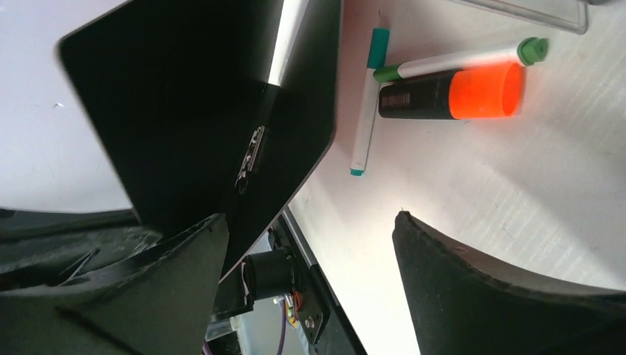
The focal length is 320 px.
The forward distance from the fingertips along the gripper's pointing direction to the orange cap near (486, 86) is 5.6 cm.
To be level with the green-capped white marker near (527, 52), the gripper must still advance 5.7 cm.
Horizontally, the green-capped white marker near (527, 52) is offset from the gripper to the right.
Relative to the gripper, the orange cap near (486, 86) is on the right.
